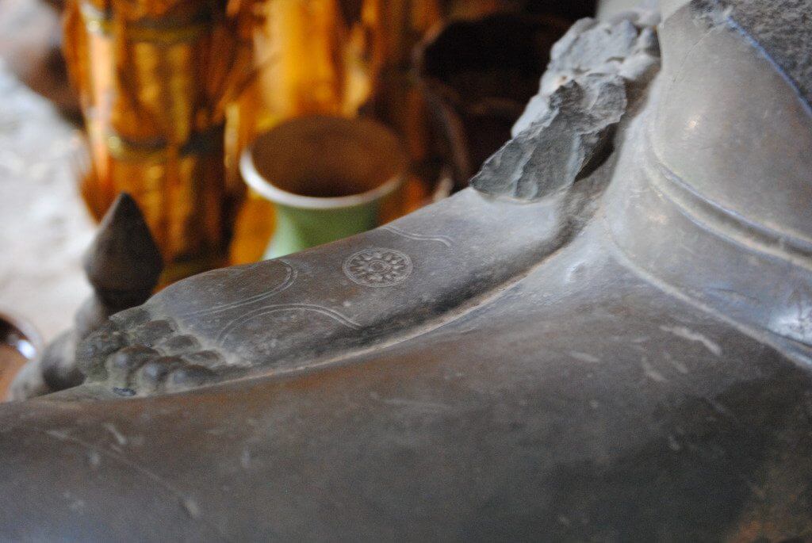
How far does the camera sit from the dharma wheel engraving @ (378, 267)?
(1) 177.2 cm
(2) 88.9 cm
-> (2)
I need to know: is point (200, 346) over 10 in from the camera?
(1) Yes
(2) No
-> (1)
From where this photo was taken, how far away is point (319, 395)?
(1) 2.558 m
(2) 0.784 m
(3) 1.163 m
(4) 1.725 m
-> (2)
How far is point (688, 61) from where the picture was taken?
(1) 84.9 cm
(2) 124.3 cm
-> (1)
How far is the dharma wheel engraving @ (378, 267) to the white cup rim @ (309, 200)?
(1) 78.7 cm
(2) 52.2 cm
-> (2)
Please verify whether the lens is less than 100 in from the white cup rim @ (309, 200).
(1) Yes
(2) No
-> (1)
